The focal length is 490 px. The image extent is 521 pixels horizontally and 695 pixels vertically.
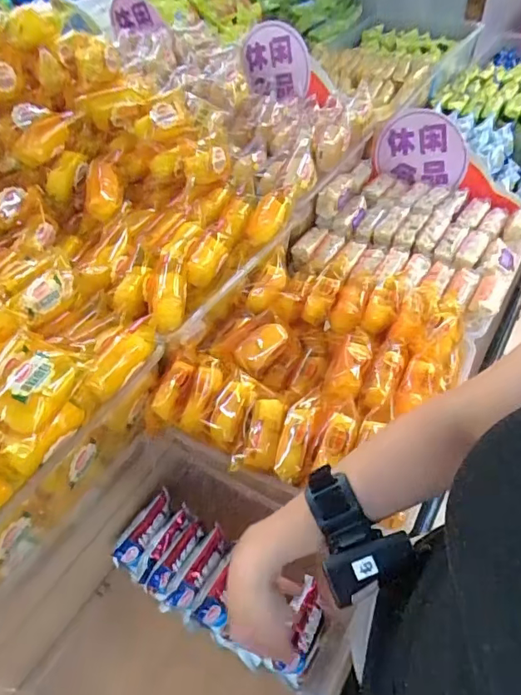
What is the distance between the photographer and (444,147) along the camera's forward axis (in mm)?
861

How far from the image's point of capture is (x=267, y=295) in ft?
2.13

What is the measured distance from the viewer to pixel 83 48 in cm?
64.8

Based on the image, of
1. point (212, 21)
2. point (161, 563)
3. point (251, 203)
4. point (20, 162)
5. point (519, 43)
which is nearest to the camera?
point (161, 563)

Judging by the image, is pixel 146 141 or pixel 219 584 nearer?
pixel 219 584

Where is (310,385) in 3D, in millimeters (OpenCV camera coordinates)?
(63, 47, 611)

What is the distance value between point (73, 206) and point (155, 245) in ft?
0.54

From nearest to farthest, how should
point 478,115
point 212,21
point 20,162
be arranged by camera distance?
point 20,162 < point 212,21 < point 478,115

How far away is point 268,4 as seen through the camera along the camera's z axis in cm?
108.2

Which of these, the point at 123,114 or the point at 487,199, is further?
the point at 487,199

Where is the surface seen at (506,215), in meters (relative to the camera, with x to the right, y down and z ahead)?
(0.413, -0.221, 0.824)

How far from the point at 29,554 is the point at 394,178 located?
817mm

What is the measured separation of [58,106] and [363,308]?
1.716ft

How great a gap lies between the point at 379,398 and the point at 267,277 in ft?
0.80

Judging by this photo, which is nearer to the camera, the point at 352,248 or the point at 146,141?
the point at 146,141

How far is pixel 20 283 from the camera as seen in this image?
0.52 meters

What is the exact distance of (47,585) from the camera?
1.733 feet

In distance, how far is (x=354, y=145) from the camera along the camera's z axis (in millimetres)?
857

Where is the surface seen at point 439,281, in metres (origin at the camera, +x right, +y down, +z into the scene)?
(0.252, -0.093, 0.693)

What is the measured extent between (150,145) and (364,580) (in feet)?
1.88

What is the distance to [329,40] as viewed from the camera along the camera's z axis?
1.32m

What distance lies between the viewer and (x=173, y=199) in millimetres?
660

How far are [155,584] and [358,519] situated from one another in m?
0.28
